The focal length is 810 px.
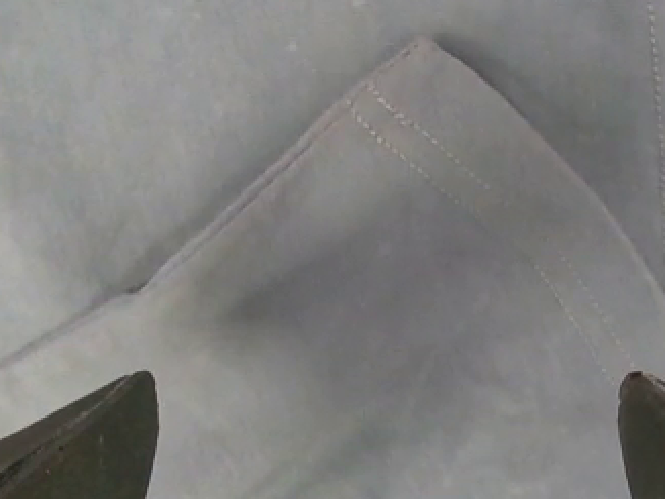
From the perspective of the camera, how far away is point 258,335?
19.2cm

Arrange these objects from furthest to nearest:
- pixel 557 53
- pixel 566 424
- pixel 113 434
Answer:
pixel 566 424
pixel 557 53
pixel 113 434

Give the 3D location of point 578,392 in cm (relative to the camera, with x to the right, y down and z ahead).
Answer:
(5.9, 3.4, 18.6)

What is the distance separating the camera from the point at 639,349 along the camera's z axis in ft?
0.592

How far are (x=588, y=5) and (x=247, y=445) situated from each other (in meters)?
0.129

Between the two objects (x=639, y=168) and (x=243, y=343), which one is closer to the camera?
(x=639, y=168)

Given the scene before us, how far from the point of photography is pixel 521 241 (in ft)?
0.579

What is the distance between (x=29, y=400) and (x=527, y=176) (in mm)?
134

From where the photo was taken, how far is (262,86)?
17.4cm

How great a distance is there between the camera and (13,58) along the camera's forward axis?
0.180 meters

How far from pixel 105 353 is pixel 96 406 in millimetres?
76

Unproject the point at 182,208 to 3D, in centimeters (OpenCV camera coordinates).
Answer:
(-3.3, -0.9, 18.5)

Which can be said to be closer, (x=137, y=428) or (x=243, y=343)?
(x=137, y=428)

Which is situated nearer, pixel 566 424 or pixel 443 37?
pixel 443 37

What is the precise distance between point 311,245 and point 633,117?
75 mm

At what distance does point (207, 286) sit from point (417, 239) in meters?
0.050

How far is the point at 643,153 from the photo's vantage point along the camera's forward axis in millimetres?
167

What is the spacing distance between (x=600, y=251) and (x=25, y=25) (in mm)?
133

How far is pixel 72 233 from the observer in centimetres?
19.0

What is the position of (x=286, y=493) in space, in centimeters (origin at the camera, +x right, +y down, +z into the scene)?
(-1.2, 6.3, 20.4)

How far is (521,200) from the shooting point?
0.174 meters

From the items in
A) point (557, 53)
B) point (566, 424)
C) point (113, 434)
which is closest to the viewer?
point (113, 434)

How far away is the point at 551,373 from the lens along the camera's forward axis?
185mm
